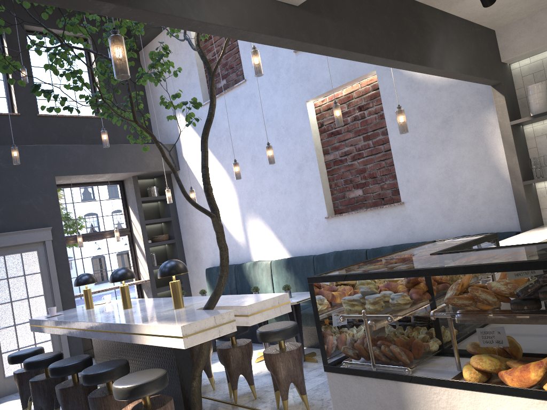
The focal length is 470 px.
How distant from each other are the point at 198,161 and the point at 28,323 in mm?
3678

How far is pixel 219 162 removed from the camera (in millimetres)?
7963

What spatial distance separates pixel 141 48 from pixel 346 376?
8772 millimetres

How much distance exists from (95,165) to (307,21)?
610 cm

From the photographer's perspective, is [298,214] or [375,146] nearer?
[375,146]

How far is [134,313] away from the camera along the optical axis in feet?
14.0

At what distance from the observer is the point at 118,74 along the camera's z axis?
243 centimetres

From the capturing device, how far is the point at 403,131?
4290 mm

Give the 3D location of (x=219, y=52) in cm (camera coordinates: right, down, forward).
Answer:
(-90, -262, 790)

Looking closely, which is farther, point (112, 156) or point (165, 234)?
point (165, 234)

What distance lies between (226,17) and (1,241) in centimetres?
592

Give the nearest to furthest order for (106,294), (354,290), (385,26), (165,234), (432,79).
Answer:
(354,290), (385,26), (432,79), (106,294), (165,234)

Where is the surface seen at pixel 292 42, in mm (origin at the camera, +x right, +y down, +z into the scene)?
(103, -876, 2491)

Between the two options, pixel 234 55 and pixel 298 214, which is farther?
pixel 234 55

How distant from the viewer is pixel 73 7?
5.81 ft

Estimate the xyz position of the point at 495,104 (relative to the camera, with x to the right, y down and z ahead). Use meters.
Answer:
(2.03, -0.96, 4.33)

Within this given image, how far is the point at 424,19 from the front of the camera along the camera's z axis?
3.47 metres

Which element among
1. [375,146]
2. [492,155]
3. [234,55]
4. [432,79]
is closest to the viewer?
[492,155]

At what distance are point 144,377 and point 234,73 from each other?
559 centimetres

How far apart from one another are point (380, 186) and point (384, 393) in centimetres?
410

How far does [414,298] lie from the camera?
6.05 ft

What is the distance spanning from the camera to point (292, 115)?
6614mm

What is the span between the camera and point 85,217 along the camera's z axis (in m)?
8.32
